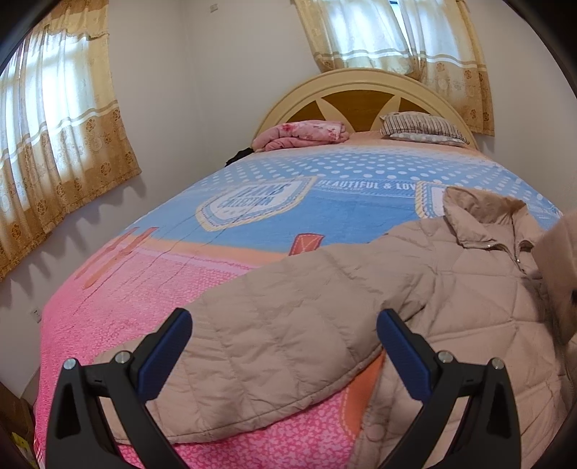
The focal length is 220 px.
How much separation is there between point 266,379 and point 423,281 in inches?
7.18

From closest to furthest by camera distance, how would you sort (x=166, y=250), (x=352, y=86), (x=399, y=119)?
(x=166, y=250) < (x=399, y=119) < (x=352, y=86)

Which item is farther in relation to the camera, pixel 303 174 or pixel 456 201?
pixel 303 174

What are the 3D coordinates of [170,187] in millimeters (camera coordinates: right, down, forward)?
(-955, -504, 1678)

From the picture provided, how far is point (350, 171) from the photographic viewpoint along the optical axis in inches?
26.45

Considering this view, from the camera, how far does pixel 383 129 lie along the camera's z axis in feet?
3.909

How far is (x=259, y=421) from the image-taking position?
13.5 cm

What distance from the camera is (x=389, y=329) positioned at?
8.9cm

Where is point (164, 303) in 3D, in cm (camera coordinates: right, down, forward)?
(-17.9, 8.7, 29.4)

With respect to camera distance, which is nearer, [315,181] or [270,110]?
[315,181]

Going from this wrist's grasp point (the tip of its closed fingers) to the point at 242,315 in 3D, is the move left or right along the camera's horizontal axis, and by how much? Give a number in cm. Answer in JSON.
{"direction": "left", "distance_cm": 3.7}

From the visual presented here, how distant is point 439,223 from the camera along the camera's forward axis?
1.007ft

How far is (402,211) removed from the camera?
1.330 feet

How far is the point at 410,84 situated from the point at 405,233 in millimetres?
1595

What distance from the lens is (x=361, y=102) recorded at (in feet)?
4.363

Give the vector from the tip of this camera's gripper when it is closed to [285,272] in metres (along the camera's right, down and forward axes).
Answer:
(0.004, -0.007, 0.103)

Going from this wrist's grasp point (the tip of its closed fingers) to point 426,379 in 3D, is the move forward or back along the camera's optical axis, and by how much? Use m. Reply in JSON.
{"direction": "back", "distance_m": 0.076}

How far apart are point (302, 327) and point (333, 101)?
5.739ft

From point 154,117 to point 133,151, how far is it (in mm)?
365

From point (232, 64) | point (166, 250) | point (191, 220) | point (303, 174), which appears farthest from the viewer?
point (232, 64)

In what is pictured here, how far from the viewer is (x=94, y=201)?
105.4cm

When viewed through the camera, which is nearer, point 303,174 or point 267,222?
point 267,222

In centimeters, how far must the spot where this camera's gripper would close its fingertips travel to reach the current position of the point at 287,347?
6.5

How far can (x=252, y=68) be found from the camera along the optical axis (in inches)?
58.39

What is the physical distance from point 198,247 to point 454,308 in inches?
16.95

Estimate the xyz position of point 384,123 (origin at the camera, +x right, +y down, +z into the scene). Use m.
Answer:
(0.682, -0.813, 1.185)

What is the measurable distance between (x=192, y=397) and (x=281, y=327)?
10.7 centimetres
